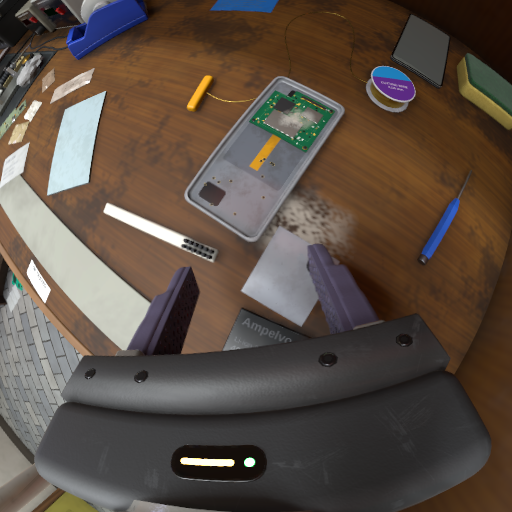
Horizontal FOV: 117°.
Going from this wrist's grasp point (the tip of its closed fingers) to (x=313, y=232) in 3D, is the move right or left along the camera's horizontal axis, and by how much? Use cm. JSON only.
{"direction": "right", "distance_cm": 4.9}

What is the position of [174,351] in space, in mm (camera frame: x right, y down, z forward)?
(-37, 43, 103)

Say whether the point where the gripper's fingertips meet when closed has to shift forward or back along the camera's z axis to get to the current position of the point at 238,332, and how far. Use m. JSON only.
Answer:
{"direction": "forward", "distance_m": 0.040}

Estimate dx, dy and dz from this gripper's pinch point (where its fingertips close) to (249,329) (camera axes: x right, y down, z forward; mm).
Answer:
(-2, 49, 39)

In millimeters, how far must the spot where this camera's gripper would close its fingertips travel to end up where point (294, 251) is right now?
55

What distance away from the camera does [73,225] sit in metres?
0.22

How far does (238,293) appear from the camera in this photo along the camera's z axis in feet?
0.65

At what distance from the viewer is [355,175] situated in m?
0.19

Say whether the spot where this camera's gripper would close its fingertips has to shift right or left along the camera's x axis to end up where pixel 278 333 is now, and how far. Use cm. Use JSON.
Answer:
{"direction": "right", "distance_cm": 2.1}

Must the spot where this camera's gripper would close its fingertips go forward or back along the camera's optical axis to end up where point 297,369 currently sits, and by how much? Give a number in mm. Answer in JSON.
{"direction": "back", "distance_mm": 98}

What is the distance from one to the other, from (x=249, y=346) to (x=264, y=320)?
2.5cm

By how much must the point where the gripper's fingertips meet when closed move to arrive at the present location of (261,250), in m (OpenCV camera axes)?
(0.007, -0.013, 0.046)

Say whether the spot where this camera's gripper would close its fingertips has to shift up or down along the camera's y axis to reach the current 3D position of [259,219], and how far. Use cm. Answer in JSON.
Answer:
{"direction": "up", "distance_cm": 3.7}

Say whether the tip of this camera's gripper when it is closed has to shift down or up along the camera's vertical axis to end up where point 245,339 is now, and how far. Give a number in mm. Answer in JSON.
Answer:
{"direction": "down", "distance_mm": 58}

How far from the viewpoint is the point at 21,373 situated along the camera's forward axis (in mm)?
1048

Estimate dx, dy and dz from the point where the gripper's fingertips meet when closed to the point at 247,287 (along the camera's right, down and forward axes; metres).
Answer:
(-0.004, 0.016, 0.044)

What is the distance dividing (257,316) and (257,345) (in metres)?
0.02

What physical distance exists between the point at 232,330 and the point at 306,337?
59 millimetres

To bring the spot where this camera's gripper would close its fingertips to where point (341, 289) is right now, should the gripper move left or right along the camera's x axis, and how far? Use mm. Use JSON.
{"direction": "right", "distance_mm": 39}

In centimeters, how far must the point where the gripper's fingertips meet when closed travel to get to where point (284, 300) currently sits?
5.5
